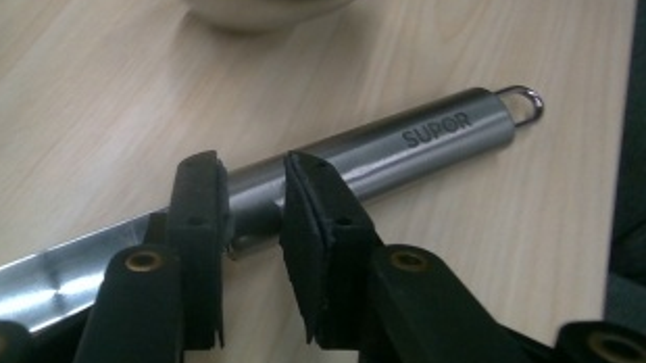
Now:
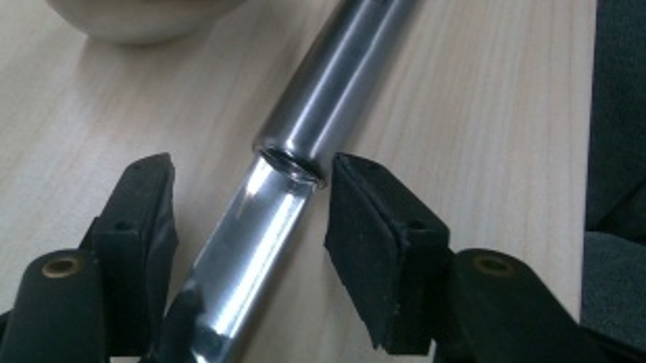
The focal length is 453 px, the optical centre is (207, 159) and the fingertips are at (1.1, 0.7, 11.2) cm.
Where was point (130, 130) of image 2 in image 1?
[217, 108]
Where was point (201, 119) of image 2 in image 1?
[281, 107]
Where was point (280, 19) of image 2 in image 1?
[356, 31]
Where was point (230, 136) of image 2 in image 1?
[306, 127]
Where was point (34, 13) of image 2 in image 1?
out of view
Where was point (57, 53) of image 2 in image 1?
[153, 29]
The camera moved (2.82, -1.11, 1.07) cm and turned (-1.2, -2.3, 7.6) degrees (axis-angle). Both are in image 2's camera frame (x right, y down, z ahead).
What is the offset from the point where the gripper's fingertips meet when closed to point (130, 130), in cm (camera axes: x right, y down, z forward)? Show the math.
Match in image 1: (217, 108)
Lens distortion: small
Without the rotation = (217, 108) rotated by (1.2, 2.3, -7.6) degrees = (228, 96)
Parallax in x = 228 - 130 = 98 px
Pixels from centre = 228 - 207 = 21 px
Depth = (focal length × move right - pixels from centre × move ahead) / parallax = (453 × 2.82 - 21 × 1.07) / 98 = (1277.46 - 22.47) / 98 = 1254.99 / 98 = 12.8 cm
Right of the camera = (x - centre x) × depth / focal length = (130 - 207) × 12.8 / 453 = -2.2 cm
Down from the camera = (y - centre y) × depth / focal length = (130 - 159) × 12.8 / 453 = -0.8 cm
Offset = (right, down, depth) - fingertips = (-2.2, -0.8, 12.8) - (1.1, 0.7, 11.2) = (-3.3, -1.5, 1.6) cm
Would closing now pinch that exact spot? no
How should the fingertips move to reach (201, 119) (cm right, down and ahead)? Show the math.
Match in image 1: (281, 107)
Lens distortion: small
Without the rotation = (281, 107) rotated by (1.2, 2.3, -7.6) degrees = (292, 86)
Parallax in x = 292 - 201 = 91 px
Pixels from centre = 292 - 207 = 85 px
Depth = (focal length × move right - pixels from centre × move ahead) / parallax = (453 × 2.82 - 85 × 1.07) / 91 = (1277.46 - 90.95) / 91 = 1186.51 / 91 = 13.0 cm
Right of the camera = (x - centre x) × depth / focal length = (201 - 207) × 13.0 / 453 = -0.2 cm
Down from the camera = (y - centre y) × depth / focal length = (119 - 159) × 13.0 / 453 = -1.1 cm
Offset = (right, down, depth) - fingertips = (-0.2, -1.1, 13.0) - (1.1, 0.7, 11.2) = (-1.3, -1.8, 1.8) cm
Would closing now pinch that exact spot? no
